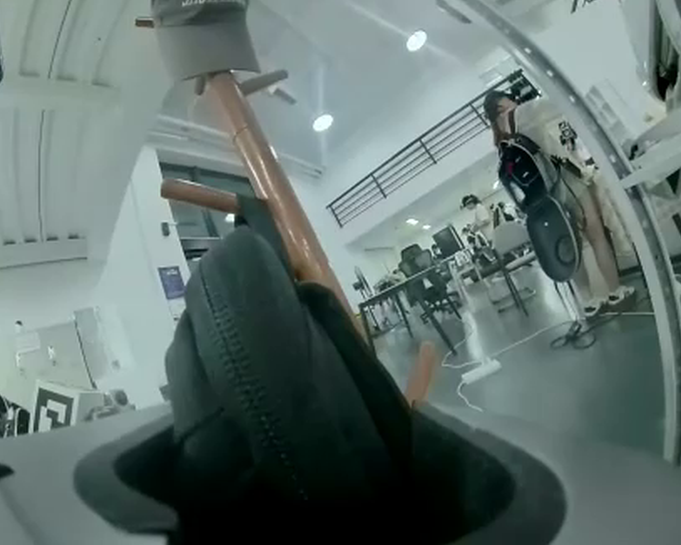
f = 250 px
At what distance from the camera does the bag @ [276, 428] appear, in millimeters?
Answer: 71 mm
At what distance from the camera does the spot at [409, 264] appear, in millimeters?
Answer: 3593 mm
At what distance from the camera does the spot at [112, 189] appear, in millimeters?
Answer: 1527 mm
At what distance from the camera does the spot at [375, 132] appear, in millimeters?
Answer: 5605 mm
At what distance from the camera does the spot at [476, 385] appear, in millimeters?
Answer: 1337 mm
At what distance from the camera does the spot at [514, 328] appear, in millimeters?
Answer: 1824 mm
